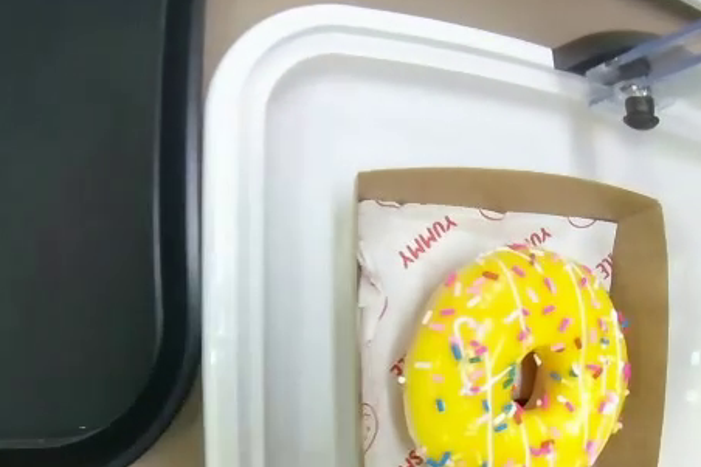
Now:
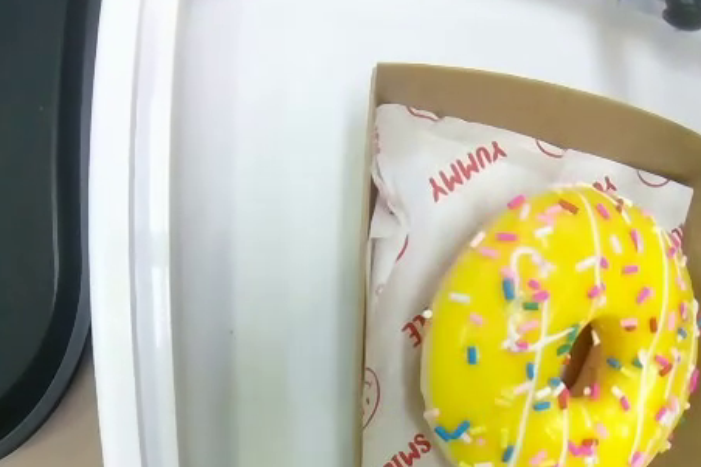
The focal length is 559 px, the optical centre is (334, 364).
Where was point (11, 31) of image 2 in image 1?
[111, 124]
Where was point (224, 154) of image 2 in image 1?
[295, 238]
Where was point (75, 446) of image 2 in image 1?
[169, 466]
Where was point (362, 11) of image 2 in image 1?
[394, 123]
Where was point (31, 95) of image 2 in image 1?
[133, 181]
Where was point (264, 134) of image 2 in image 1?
[324, 222]
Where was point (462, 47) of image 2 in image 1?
[468, 149]
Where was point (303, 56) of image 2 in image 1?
[351, 160]
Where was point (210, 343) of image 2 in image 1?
[285, 382]
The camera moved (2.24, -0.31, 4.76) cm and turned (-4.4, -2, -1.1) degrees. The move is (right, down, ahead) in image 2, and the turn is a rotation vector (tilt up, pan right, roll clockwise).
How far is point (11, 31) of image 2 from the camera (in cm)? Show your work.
Match in image 1: (111, 124)
Lens distortion: too large to triangulate
Depth ≈ 12.2 cm
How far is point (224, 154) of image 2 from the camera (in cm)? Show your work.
Match in image 1: (295, 238)
Lens distortion: too large to triangulate
Depth ≈ 13.5 cm
